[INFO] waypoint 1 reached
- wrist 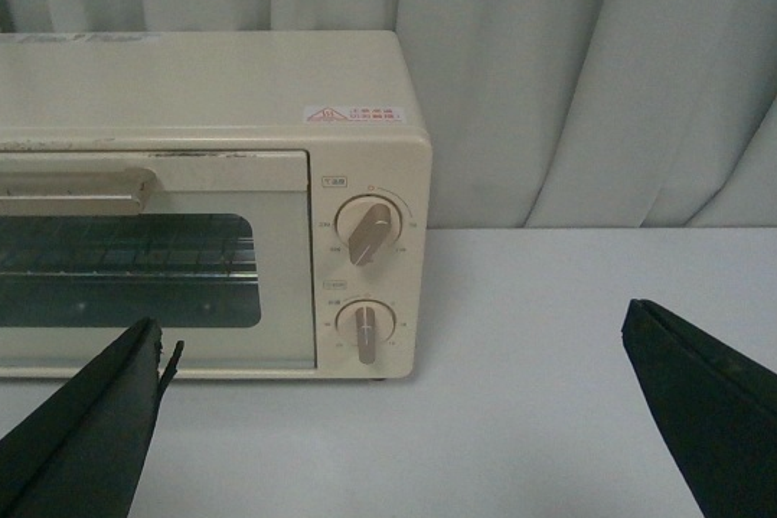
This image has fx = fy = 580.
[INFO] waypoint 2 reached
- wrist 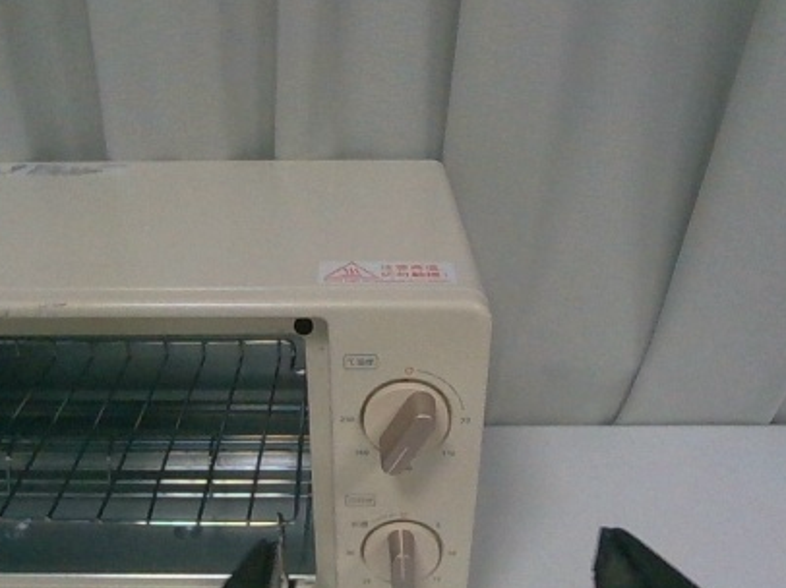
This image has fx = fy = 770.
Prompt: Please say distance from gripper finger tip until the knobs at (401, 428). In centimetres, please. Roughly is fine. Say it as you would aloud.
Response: Twenty-one centimetres.

